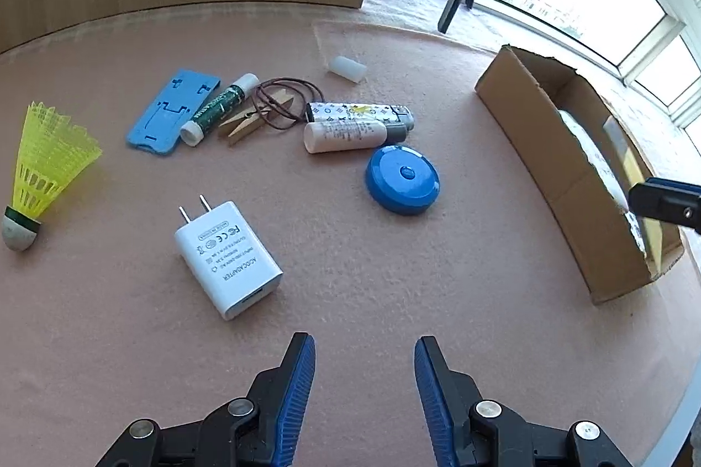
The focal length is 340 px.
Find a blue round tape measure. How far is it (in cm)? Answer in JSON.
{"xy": [401, 179], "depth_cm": 21.2}
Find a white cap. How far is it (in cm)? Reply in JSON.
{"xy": [247, 82], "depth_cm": 20.8}
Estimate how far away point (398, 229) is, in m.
0.21
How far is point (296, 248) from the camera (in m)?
0.18
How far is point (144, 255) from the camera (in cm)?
15.5
